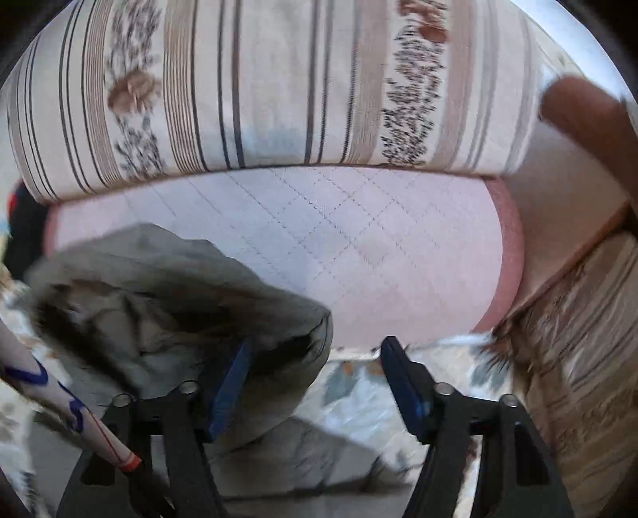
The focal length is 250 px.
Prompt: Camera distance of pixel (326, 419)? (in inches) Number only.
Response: 9.9

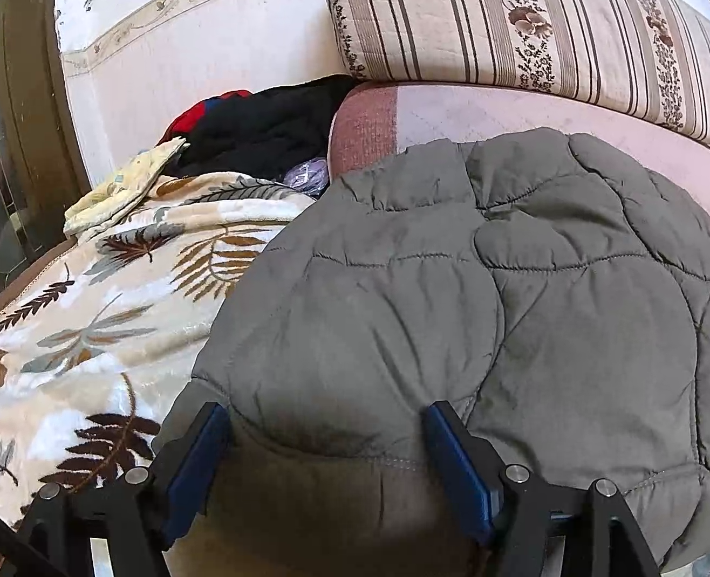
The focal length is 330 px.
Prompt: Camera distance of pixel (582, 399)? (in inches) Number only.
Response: 3.6

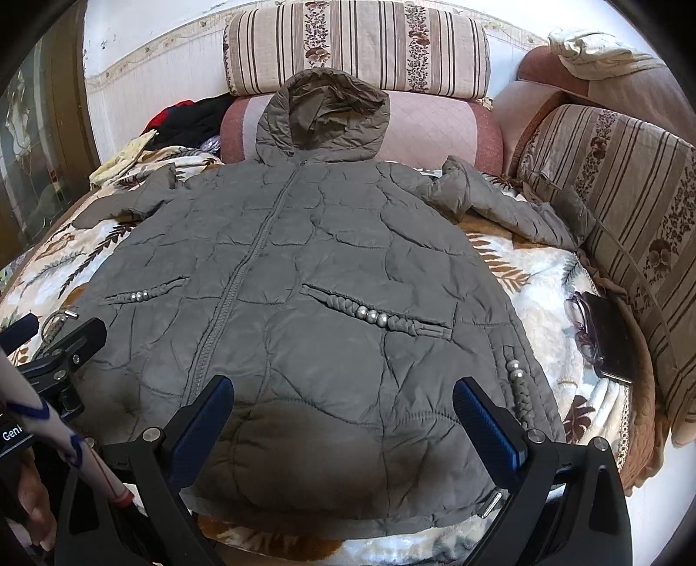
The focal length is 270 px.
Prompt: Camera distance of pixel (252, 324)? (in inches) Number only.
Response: 8.3

